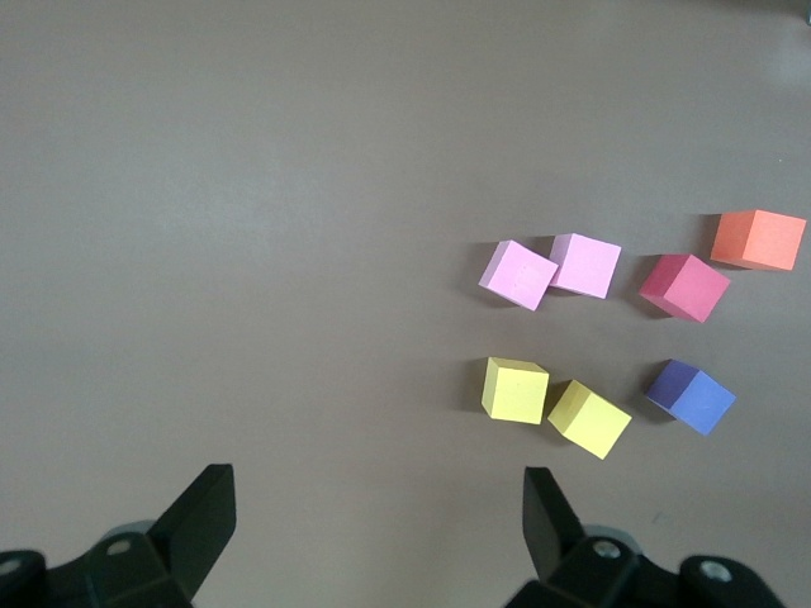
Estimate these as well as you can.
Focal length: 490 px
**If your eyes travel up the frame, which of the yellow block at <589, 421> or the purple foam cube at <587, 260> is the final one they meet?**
The purple foam cube.

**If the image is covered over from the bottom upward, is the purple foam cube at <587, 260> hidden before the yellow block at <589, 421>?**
No.

